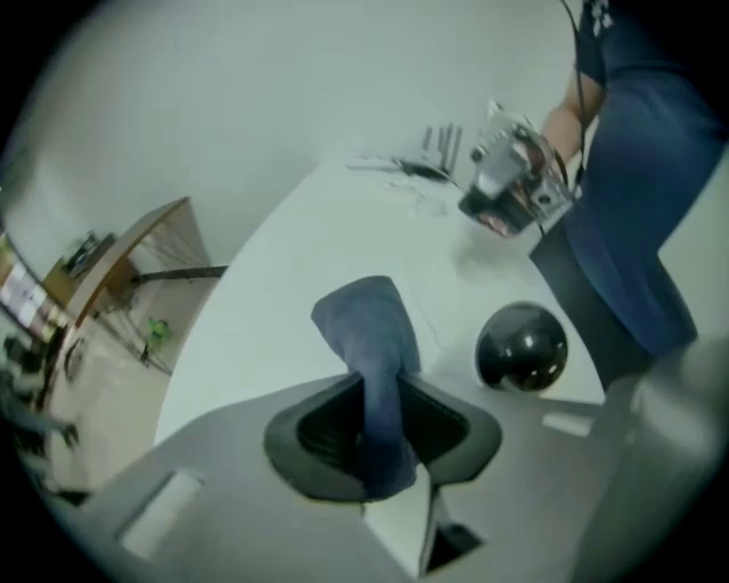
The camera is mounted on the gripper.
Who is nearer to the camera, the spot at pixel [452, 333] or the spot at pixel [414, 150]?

The spot at pixel [452, 333]

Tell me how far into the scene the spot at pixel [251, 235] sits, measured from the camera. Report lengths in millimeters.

1010 millimetres

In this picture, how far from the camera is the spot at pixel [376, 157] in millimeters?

749 millimetres

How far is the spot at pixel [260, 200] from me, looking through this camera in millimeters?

867 millimetres

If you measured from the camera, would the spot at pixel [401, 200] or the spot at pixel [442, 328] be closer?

The spot at pixel [442, 328]

